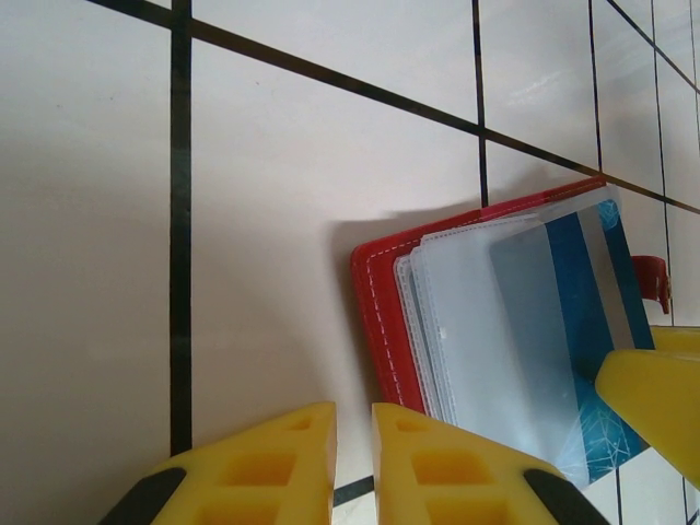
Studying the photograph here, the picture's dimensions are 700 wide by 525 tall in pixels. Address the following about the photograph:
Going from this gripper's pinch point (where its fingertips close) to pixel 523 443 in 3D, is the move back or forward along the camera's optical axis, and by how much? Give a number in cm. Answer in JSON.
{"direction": "forward", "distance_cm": 2.8}

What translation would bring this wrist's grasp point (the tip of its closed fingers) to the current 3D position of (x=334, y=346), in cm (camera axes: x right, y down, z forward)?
(-0.5, -1.5, 0.8)

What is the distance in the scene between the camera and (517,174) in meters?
0.159

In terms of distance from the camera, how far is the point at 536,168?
168 mm

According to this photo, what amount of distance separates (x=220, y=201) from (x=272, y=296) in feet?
0.073

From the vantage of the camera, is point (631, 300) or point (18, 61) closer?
point (18, 61)

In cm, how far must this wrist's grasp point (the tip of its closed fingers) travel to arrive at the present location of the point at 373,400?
1.5

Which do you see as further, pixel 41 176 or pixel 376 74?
pixel 376 74

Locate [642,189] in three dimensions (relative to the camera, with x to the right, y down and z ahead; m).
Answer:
(0.169, -0.043, 0.246)

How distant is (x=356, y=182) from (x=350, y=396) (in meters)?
0.053

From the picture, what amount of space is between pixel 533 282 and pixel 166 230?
100mm

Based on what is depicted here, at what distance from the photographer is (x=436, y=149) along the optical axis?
13.0cm

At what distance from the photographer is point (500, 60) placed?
15.6 centimetres

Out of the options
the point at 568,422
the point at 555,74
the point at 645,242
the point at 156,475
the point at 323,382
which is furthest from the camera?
the point at 645,242

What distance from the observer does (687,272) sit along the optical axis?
0.965 ft

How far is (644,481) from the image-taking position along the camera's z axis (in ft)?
0.726

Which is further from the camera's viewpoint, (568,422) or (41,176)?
(568,422)

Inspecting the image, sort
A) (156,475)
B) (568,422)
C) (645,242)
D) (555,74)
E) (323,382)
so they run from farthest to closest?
1. (645,242)
2. (555,74)
3. (568,422)
4. (323,382)
5. (156,475)

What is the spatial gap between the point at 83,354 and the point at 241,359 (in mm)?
28

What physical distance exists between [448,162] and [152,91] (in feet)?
0.283

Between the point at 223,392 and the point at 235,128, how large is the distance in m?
0.053

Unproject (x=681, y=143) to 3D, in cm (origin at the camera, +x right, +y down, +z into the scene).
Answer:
(23.7, -8.6, 30.4)

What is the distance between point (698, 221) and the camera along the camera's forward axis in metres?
0.322

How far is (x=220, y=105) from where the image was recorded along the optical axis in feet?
0.285

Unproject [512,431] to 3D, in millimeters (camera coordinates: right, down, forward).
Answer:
(46, 46, 120)

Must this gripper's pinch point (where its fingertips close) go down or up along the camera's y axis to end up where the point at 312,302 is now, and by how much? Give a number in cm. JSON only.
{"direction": "up", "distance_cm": 2.6}

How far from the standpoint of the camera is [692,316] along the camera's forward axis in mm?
295
